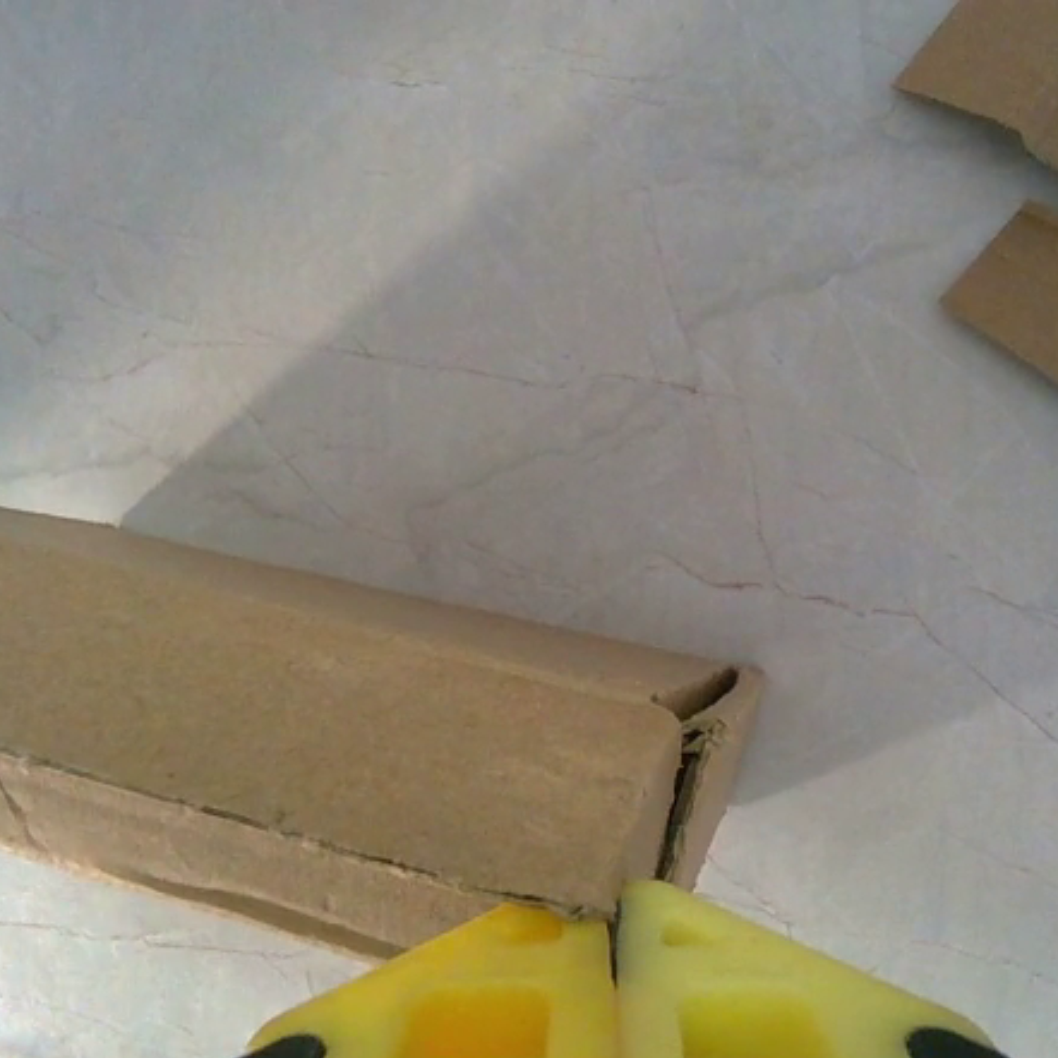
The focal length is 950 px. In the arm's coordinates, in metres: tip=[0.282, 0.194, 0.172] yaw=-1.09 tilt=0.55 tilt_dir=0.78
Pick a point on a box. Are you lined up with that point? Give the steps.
Box: pixel (248, 696)
Going straight down, the gripper lands at: (718, 751)
Offset right in the image ≈ -0.047 m
Offset up in the image ≈ 0.022 m
Image right, in the arm's axes = (cos(yaw), sin(yaw)) = (cos(-1.09), sin(-1.09)) = (0.462, -0.887)
Image up, in the arm's axes = (-sin(yaw), cos(yaw)) = (0.887, 0.462)
Move = offset right * image right + offset up * image up = -0.047 * (0.462, -0.887) + 0.022 * (0.887, 0.462) = (-0.002, 0.052) m
Goal = tip + move = (0.282, 0.194) + (-0.002, 0.052) = (0.280, 0.246) m
Length of the move = sqrt((-0.002)^2 + 0.052^2) = 0.052 m
Lined up (within 0.02 m)? 0.052 >= 0.02, so no
